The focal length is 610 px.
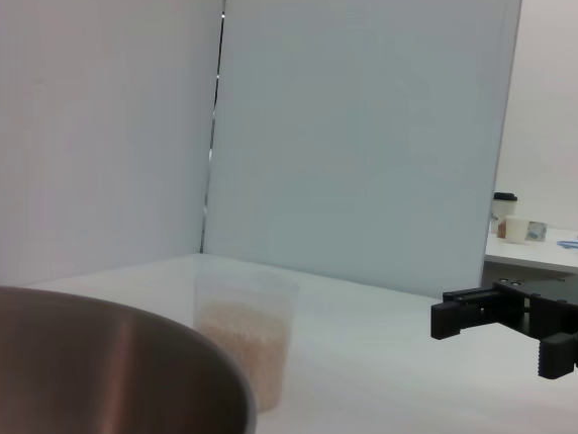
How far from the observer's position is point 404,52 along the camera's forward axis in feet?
2.549

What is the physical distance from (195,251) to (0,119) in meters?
0.383

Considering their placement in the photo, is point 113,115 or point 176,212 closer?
point 113,115

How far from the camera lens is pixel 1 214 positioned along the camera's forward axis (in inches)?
23.27

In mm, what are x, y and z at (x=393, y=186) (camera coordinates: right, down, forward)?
(134, -39, 791)

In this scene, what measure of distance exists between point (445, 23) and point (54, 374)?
24.09 inches

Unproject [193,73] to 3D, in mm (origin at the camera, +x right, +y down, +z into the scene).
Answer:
(-129, -194, 828)

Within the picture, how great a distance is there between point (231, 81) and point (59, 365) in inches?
23.51

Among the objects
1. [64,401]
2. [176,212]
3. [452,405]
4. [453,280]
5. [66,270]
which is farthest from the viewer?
[176,212]

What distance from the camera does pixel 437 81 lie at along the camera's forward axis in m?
0.763

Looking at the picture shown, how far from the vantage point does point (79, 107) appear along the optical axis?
654 millimetres

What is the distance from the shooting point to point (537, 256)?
1327mm

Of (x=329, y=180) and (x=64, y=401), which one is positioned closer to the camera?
(x=64, y=401)

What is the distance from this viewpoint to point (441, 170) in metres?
0.766

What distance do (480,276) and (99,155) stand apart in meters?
0.474

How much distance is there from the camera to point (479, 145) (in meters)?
0.747

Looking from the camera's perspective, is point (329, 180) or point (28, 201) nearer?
point (28, 201)

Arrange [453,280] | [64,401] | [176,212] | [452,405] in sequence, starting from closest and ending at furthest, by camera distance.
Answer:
[64,401] → [452,405] → [453,280] → [176,212]

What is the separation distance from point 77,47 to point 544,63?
1585 millimetres

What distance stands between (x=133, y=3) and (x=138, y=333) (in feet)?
1.552

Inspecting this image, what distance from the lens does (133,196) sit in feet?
2.484

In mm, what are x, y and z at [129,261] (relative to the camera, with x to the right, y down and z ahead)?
(-201, 56, 773)

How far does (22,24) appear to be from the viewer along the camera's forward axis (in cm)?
57.6
